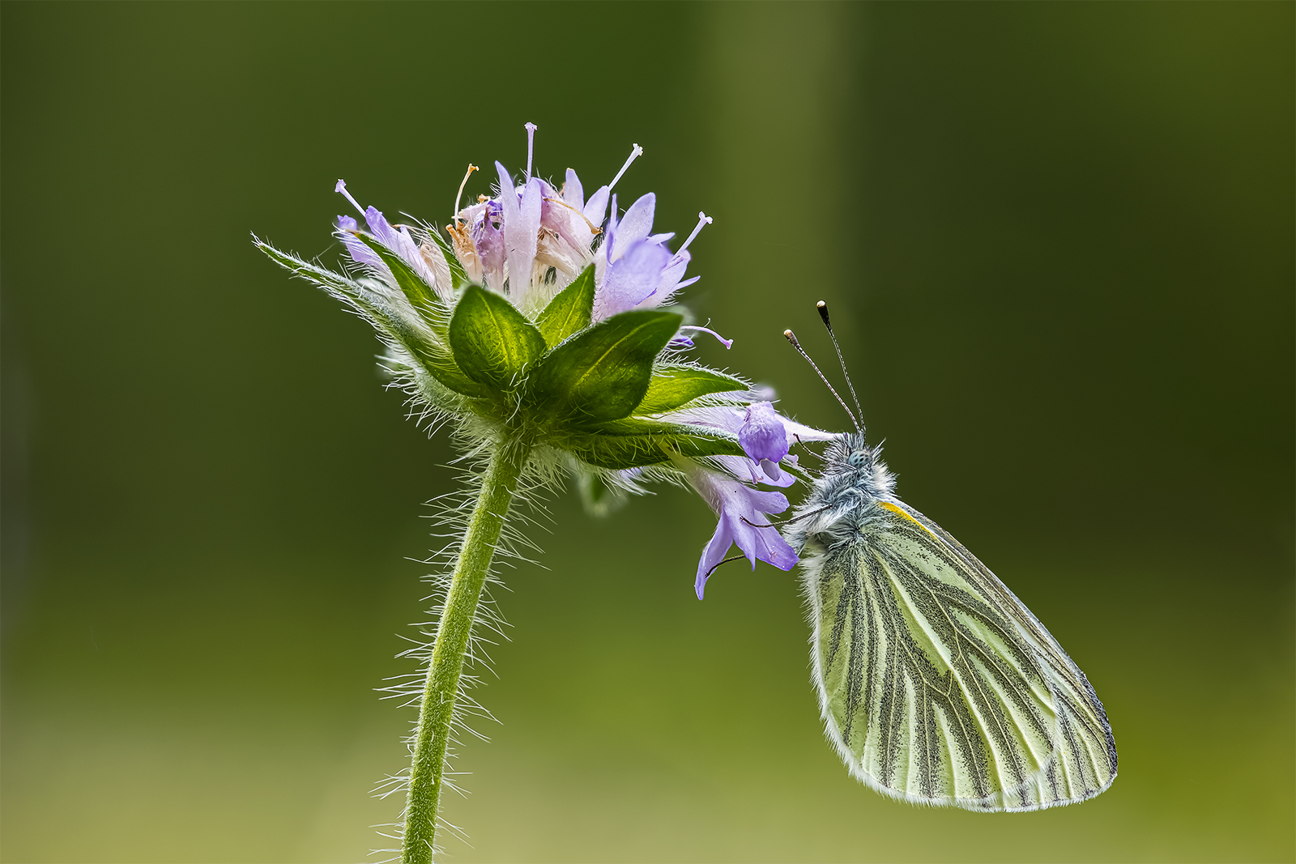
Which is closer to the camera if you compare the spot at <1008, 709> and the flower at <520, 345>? the flower at <520, 345>
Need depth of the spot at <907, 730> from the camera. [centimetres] 10.1 centimeters
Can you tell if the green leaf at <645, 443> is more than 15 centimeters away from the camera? no
